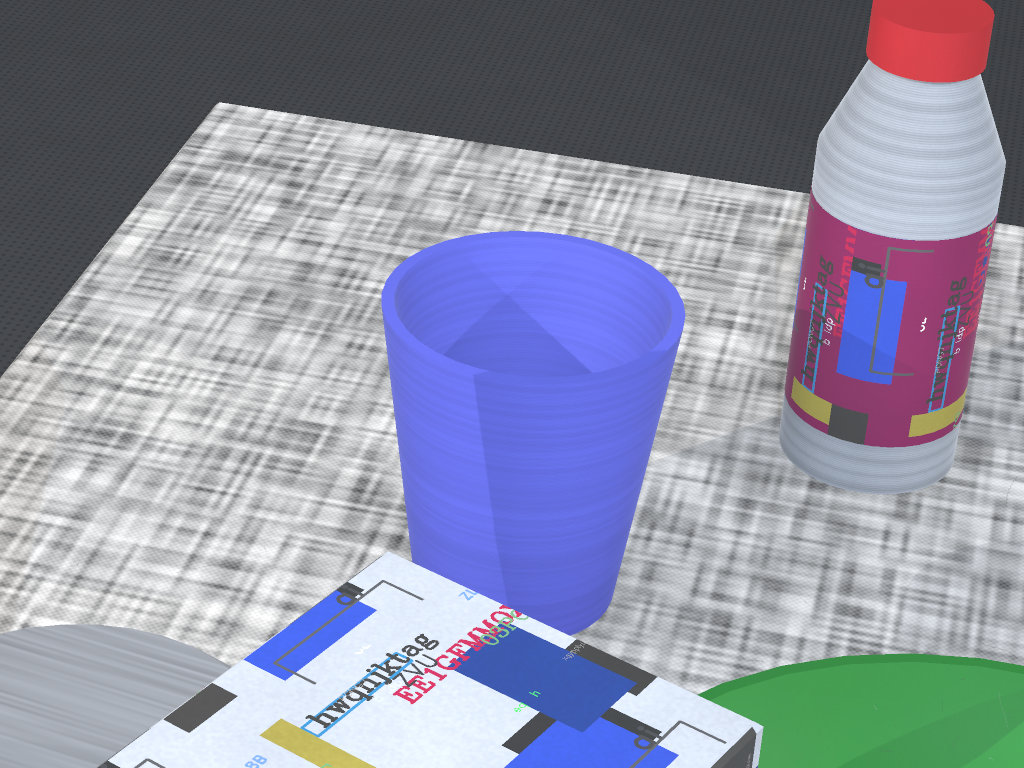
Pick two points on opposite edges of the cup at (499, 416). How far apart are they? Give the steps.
Actual span ≈ 6.2 cm
Edge pixels: (391, 388), (649, 455)
Span in pixels = √((649 − 391)² + (455 − 388)²) = 267 px
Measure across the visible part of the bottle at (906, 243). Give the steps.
Actual span ≈ 4.7 cm
Edge pixels: (805, 230), (989, 255)
Span in pixels = √((989 − 805)² + (255 − 230)²) = 186 px
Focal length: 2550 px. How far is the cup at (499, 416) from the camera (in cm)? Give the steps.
Distance from the camera = focal length × actual span ÷ span in pixels = 2550 × 6.2 ÷ 267 = 59.2 cm
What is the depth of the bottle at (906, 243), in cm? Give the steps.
Distance from the camera = focal length × actual span ÷ span in pixels = 2550 × 4.7 ÷ 186 = 64.4 cm
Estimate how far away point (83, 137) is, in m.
2.452
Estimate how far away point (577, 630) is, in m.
0.618
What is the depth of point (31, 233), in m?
2.285
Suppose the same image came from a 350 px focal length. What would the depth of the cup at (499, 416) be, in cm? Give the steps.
Distance from the camera = focal length × actual span ÷ span in pixels = 350 × 6.2 ÷ 267 = 8.1 cm
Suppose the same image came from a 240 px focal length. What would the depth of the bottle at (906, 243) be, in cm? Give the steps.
Distance from the camera = focal length × actual span ÷ span in pixels = 240 × 4.7 ÷ 186 = 6.1 cm
